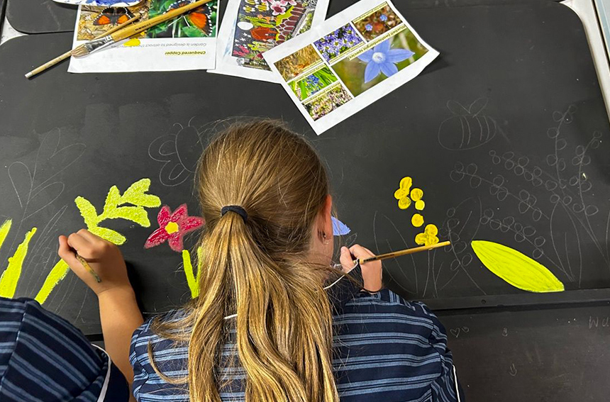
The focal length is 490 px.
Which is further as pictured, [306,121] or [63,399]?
[306,121]

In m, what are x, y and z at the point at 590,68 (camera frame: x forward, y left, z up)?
(0.99, -0.59, 0.27)

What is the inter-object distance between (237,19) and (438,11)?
43cm

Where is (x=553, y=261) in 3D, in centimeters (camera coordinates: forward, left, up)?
(86, -45, -11)

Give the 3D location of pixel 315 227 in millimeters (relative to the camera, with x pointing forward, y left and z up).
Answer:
(652, -15, -36)

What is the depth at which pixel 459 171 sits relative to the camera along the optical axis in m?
0.92

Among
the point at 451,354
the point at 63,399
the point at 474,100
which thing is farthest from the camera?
the point at 474,100

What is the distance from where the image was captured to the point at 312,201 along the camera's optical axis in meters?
0.64

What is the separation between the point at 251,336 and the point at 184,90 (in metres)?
0.63

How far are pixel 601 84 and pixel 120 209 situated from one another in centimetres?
98

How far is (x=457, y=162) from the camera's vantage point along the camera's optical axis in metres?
0.93

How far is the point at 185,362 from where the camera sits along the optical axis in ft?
1.94

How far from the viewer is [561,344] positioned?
0.82 meters

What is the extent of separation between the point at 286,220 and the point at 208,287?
0.12 meters

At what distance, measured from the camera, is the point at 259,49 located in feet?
3.39

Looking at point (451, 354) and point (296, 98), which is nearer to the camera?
point (451, 354)

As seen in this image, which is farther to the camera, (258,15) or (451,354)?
(258,15)

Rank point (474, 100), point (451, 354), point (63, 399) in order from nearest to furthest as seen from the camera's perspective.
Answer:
point (63, 399) < point (451, 354) < point (474, 100)

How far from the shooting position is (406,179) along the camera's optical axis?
3.01 ft

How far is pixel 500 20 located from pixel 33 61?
0.99m

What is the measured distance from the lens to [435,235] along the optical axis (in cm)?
88

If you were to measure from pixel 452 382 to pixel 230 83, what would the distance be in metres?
0.70

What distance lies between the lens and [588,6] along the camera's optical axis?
3.39ft
